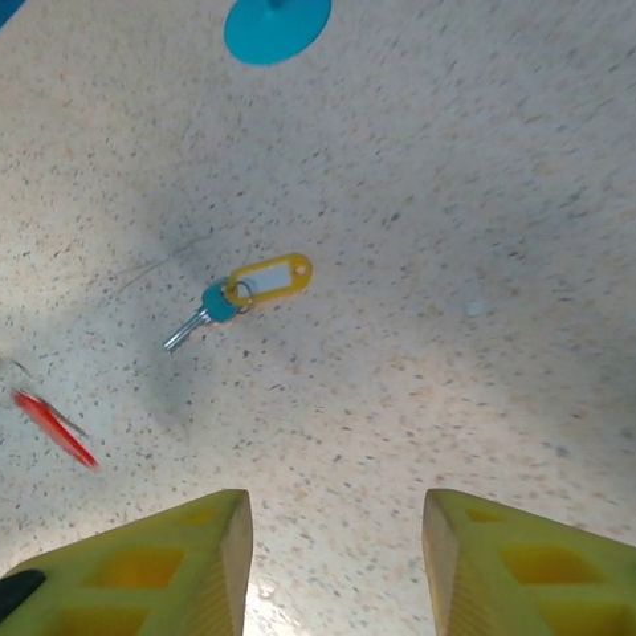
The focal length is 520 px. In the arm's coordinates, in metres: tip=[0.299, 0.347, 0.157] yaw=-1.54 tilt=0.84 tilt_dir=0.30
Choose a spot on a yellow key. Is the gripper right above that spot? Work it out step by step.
Yellow key: pixel (281, 277)
Going straight down, the gripper lands at: (430, 511)
Offset right in the image: about -0.069 m
Offset up in the image: about 0.117 m
Image right, in the arm's axes = (cos(yaw), sin(yaw)) = (cos(-1.54), sin(-1.54)) = (0.031, -1.000)
Image up, in the arm's axes = (-sin(yaw), cos(yaw)) = (1.000, 0.031)
Move = offset right * image right + offset up * image up = -0.069 * (0.031, -1.000) + 0.117 * (1.000, 0.031) = (0.115, 0.073) m
New position = tip + move = (0.299, 0.347) + (0.115, 0.073) = (0.414, 0.420) m
Distance to move = sqrt(0.115^2 + 0.073^2) = 0.136 m
Lined up (within 0.02 m)? 0.136 >= 0.02, so no
